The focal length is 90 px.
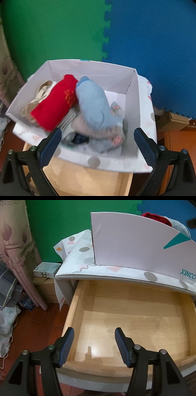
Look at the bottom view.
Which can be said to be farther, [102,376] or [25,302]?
[25,302]

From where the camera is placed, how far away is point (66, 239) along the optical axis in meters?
0.380

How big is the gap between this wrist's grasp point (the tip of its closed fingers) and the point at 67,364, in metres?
0.097

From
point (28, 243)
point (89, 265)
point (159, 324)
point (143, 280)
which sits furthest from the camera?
point (28, 243)

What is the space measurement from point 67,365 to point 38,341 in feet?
1.812

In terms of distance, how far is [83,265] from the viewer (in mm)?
197

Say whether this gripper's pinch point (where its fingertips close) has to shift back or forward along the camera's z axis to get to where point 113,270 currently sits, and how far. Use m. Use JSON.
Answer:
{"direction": "forward", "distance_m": 0.053}

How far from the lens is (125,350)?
0.244 feet

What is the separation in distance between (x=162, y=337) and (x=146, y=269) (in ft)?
0.689

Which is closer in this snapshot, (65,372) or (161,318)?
(65,372)

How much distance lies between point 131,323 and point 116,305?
0.075 meters

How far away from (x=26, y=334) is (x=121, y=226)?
84.2 cm

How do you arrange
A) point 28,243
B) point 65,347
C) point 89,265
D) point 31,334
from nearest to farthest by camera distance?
point 65,347 < point 89,265 < point 28,243 < point 31,334

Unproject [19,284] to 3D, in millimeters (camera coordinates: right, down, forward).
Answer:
(-536, -106, 468)

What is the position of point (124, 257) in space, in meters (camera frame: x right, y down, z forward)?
(0.052, -0.082, 0.169)

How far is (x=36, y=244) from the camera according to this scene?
18.48 inches

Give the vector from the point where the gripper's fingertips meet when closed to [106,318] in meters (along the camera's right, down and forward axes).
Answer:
(0.029, 0.018, 0.139)

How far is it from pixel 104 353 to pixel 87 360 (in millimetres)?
49

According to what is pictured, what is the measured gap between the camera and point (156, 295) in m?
0.310

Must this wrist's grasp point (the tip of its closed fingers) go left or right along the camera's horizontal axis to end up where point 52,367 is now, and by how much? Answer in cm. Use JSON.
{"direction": "left", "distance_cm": 2.8}

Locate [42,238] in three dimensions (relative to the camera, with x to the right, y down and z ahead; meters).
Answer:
(-0.358, -0.405, 0.441)

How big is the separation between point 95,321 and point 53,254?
562mm

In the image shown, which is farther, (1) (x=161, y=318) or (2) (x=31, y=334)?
(2) (x=31, y=334)

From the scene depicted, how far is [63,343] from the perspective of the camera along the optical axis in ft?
0.270

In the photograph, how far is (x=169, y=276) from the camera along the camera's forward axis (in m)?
0.173

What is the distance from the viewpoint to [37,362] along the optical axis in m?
0.056

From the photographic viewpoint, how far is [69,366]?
0.133 metres
